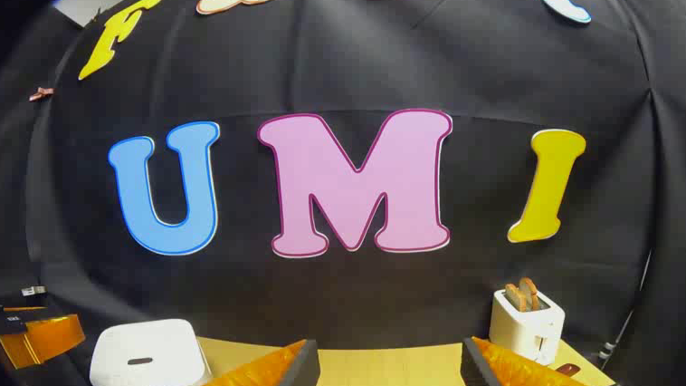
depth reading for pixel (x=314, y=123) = 51.0 centimetres
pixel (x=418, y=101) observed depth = 50.1 centimetres
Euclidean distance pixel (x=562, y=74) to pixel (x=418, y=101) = 37.2 centimetres
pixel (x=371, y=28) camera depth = 47.9 centimetres
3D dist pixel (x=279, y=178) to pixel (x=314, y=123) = 12.8 centimetres
